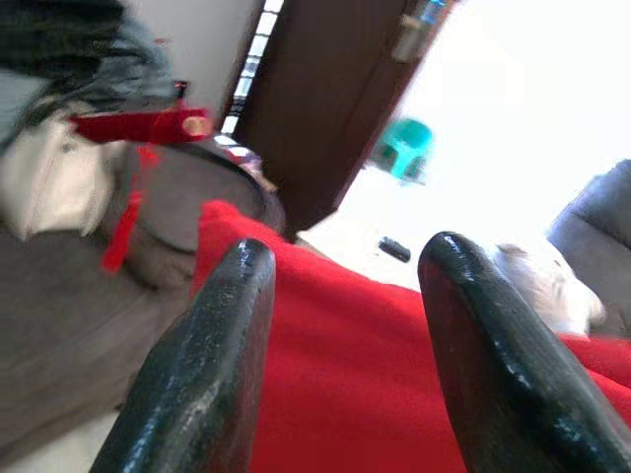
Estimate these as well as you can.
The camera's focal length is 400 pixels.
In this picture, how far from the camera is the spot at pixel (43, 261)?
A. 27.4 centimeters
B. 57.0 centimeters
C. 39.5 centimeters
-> B
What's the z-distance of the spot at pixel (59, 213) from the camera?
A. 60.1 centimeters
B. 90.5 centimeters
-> A
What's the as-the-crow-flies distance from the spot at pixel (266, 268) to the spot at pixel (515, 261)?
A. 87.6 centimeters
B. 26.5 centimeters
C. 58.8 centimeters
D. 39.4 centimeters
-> A
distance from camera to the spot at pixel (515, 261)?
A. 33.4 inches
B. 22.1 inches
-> A
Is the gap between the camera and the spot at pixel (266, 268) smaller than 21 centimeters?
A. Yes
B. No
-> A
